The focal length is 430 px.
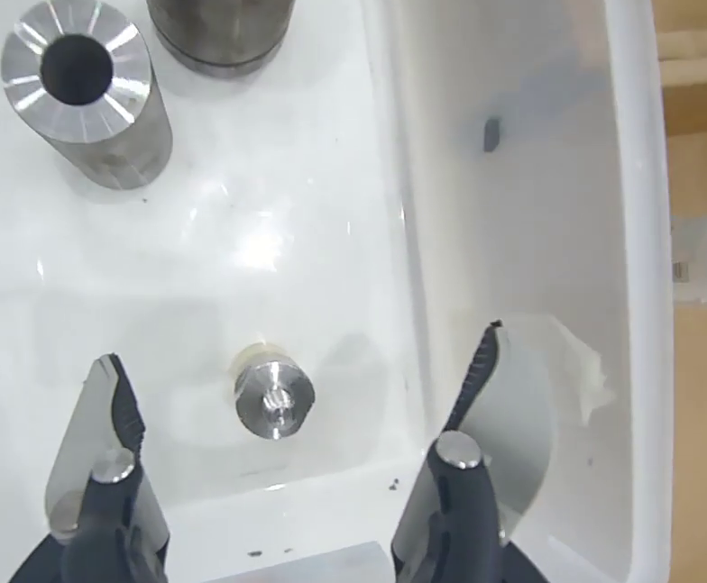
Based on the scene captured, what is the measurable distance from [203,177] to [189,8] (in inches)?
2.21

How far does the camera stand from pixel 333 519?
7.09 inches

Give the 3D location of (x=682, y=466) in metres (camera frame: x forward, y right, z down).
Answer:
(0.233, 0.179, 0.094)

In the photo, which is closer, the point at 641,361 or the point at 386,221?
the point at 641,361

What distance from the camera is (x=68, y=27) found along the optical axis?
0.352 feet

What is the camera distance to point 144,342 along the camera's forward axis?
6.25 inches

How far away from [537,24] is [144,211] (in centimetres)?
13.6

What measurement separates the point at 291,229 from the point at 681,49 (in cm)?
13.7

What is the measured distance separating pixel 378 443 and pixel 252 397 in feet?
0.256

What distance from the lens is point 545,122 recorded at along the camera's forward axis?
11.6 cm

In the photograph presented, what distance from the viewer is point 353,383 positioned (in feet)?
0.597

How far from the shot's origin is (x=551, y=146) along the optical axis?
115 millimetres

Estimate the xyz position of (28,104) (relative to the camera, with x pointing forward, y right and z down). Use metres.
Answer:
(0.103, -0.082, -0.048)

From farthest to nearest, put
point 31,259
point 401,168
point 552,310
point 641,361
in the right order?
point 401,168 > point 31,259 > point 552,310 > point 641,361

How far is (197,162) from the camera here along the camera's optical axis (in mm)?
164

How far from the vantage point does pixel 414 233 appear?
18.5 centimetres

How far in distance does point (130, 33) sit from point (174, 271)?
79 mm

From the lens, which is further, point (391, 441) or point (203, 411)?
point (391, 441)

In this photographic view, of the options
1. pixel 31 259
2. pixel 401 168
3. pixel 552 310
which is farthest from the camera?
pixel 401 168

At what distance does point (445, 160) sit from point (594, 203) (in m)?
0.065

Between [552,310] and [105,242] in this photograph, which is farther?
[105,242]

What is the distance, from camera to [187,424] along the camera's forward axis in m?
0.163

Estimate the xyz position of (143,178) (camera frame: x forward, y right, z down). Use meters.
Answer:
(0.152, -0.076, -0.041)
